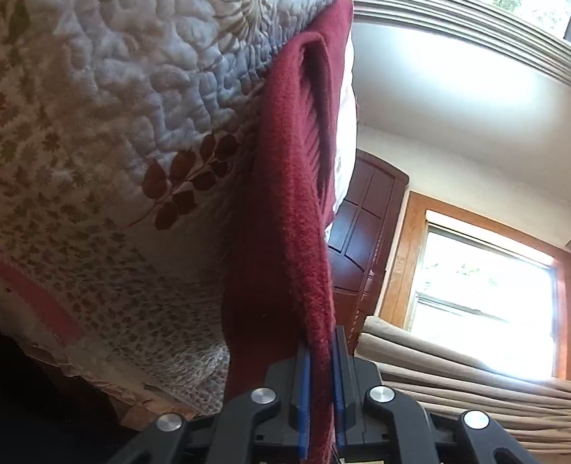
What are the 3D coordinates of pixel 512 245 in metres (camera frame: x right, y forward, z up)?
(1.536, 1.661, -0.065)

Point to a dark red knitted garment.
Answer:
(288, 197)

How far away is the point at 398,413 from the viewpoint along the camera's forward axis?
61 millimetres

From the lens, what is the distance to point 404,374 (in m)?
1.152

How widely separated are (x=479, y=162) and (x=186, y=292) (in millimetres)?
2513

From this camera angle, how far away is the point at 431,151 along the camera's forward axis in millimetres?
2152

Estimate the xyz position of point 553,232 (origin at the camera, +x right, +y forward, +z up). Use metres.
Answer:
(2.021, 1.668, 0.051)

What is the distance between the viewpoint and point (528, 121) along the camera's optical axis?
155.3 centimetres

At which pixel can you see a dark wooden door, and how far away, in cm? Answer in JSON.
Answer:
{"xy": [365, 227], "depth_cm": 165.0}

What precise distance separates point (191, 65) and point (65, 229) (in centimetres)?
15.4

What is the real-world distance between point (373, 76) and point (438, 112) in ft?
1.791

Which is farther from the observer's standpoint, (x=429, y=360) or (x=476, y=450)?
(x=429, y=360)

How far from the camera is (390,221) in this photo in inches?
67.63

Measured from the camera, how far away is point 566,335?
3.956 feet

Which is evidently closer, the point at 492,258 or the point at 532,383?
the point at 532,383

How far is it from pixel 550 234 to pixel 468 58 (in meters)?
1.424

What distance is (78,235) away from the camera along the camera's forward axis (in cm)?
20.6

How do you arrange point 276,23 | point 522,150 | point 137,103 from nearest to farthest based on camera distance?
point 137,103 → point 276,23 → point 522,150

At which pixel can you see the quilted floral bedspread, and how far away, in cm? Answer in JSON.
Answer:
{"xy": [86, 107], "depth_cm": 14.8}

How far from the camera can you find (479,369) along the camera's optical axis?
109.4 cm
